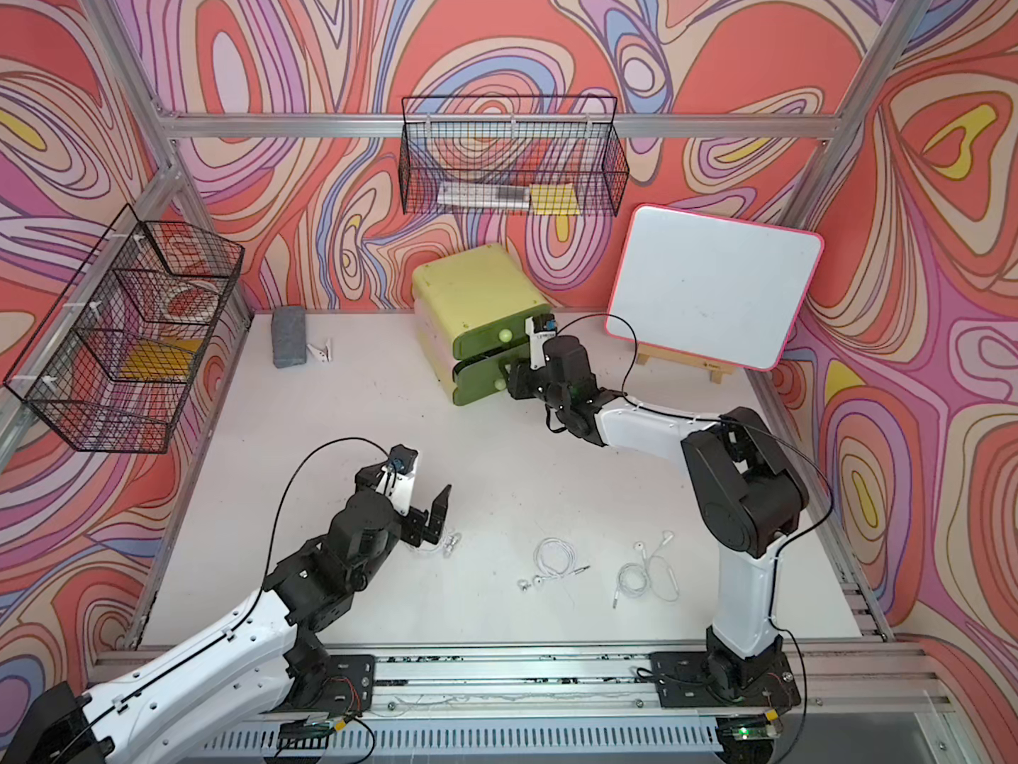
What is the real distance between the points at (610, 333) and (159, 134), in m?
0.92
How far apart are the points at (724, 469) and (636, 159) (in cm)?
67.0
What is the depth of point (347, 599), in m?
0.60
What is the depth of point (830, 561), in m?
0.88
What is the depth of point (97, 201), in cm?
78.3
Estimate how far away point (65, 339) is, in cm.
66.9
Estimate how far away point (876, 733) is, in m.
0.71
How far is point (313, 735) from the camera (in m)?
0.72
